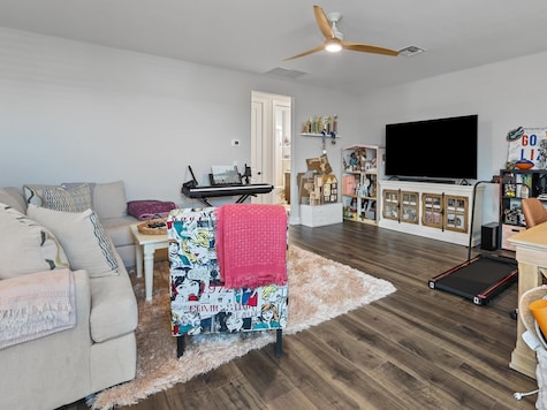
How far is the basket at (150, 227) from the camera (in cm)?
280.1
